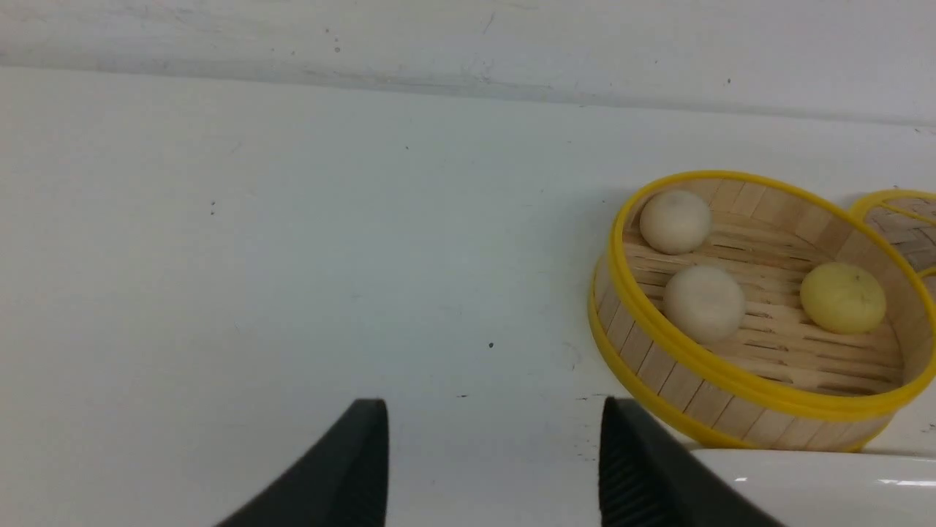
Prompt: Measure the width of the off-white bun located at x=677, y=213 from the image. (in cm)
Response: 5.3 centimetres

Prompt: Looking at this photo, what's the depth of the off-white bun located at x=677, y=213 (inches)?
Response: 19.7 inches

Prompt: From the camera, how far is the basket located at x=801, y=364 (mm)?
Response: 450 millimetres

